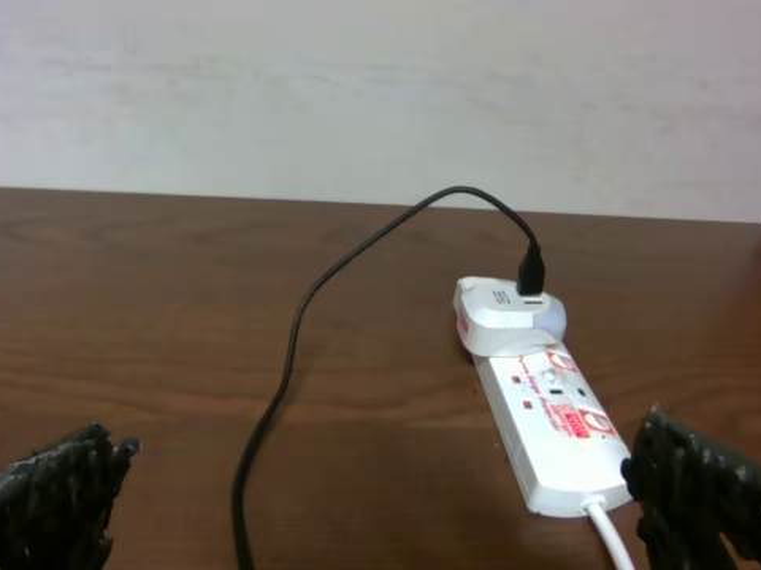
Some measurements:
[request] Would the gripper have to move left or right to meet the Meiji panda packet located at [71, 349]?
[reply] I don't see any Meiji panda packet in this image.
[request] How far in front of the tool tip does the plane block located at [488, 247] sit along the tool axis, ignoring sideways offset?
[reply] I can't see the plane block here.
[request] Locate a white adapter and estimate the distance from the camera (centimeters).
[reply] [508, 314], 33.8 centimetres
